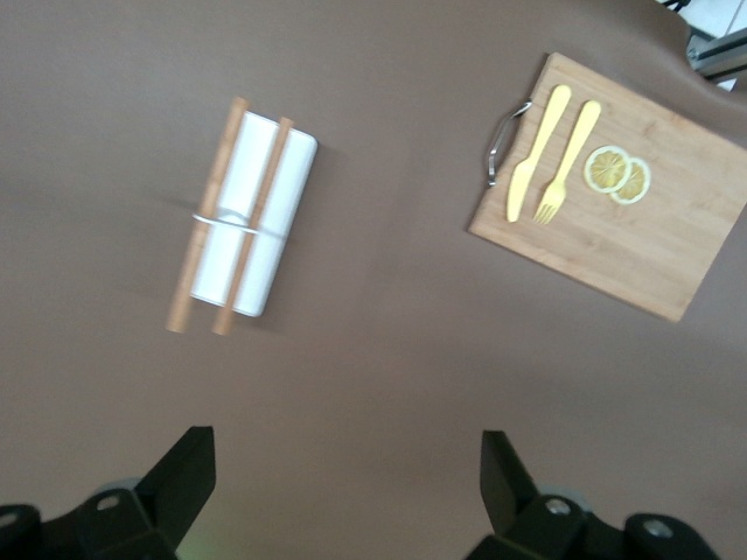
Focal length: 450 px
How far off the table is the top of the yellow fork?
1.6 cm.
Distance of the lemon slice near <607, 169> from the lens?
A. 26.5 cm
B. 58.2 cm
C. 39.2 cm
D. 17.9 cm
B
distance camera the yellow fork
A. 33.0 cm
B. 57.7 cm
B
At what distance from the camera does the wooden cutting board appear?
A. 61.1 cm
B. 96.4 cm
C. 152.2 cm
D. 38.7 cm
A
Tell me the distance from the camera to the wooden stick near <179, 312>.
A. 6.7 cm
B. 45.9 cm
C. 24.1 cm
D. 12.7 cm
B
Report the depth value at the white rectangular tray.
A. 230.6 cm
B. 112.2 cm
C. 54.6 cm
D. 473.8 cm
C
